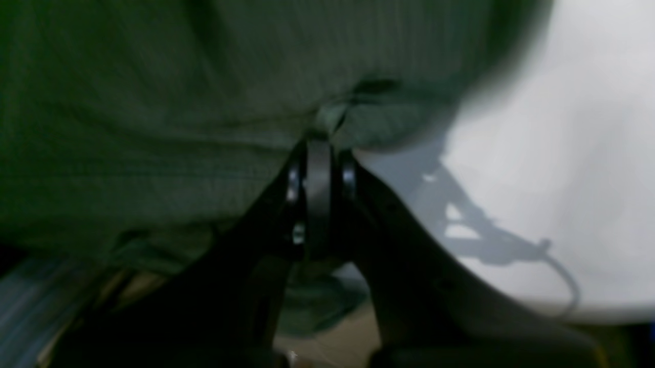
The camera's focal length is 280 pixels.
1. What distance is pixel (x=548, y=282) from the camera at? Roughly is fine.
around 164 mm
2. Along the viewing direction, how far away is pixel (x=611, y=305)? Roughly is fine.
around 164 mm
3. How far does pixel (x=557, y=159) lie from the point of view of this shot? Roughly is fine.
around 130 mm
